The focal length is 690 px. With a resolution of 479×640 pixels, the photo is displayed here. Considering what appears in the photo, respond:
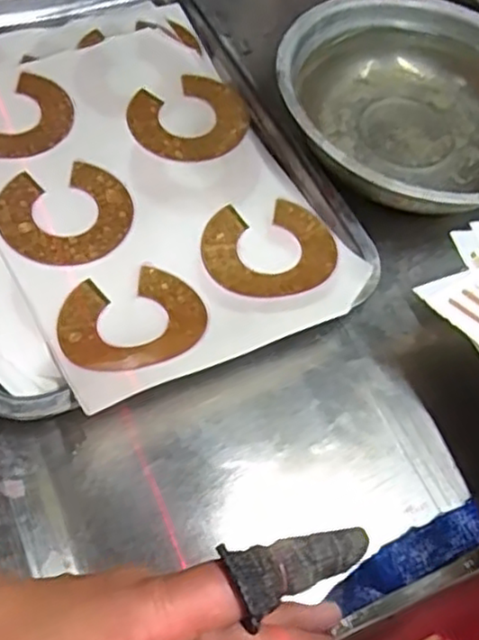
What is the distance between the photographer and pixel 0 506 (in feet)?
1.109

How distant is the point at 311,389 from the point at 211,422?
64 millimetres

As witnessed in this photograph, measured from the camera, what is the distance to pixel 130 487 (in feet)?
1.156

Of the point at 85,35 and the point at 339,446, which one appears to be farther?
the point at 85,35

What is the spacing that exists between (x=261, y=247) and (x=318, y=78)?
0.158 meters

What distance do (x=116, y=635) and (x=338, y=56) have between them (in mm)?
440

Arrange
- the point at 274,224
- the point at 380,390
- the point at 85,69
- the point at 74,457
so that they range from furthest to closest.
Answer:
the point at 85,69
the point at 274,224
the point at 380,390
the point at 74,457

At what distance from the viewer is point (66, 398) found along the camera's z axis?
14.04 inches

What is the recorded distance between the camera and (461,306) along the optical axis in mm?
375

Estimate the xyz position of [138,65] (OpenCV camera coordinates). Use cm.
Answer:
(-7.6, -19.0, 52.1)

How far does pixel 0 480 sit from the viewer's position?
0.344 meters

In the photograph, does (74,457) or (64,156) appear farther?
(64,156)

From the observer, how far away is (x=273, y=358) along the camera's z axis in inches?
16.56

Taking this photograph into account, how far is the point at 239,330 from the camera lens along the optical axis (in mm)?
389

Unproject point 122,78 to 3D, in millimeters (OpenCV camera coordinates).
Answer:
(-86, -177, 512)

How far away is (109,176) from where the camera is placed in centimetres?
46.4

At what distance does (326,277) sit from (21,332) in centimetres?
18.4

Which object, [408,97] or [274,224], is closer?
[274,224]

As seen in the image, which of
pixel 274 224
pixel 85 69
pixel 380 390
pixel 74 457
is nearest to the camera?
pixel 74 457

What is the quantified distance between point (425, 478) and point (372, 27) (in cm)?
33.7

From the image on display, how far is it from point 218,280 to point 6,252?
5.13 inches

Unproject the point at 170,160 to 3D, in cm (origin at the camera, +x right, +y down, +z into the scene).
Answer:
(-4.7, -10.9, 47.6)

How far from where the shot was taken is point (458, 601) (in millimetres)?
237
